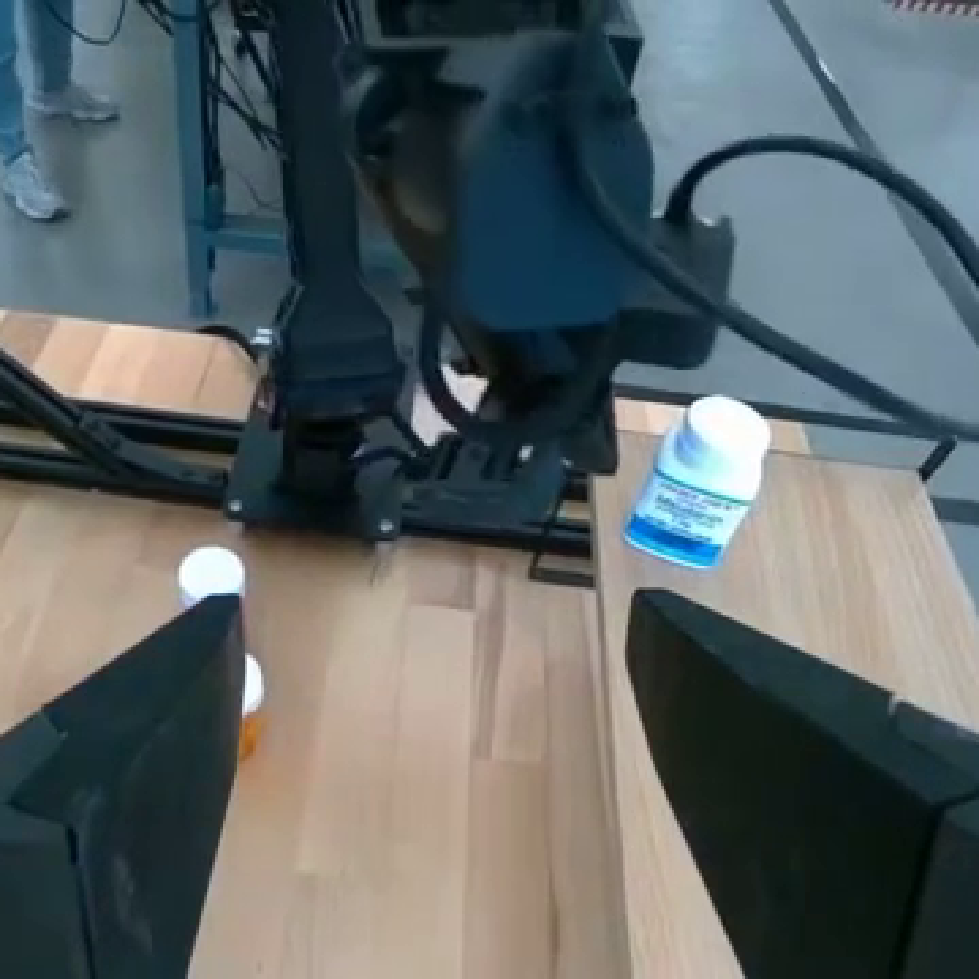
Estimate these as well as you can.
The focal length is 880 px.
<question>Identify the direction, left or right, in which the white cap seen at [210, 575] must move to be horizontally centred in the picture.
(a) right
(b) left</question>
<answer>a</answer>
<question>Getting the white cap seen at [210, 575] to the white bottle seen at [700, 493] means moving it which way on screen, right or left?
(a) left
(b) right</question>
<answer>b</answer>
<question>Is the 30 millimeters finger gap wide enough to fit the white bottle seen at [700, 493]?
(a) Yes
(b) No</question>
<answer>b</answer>
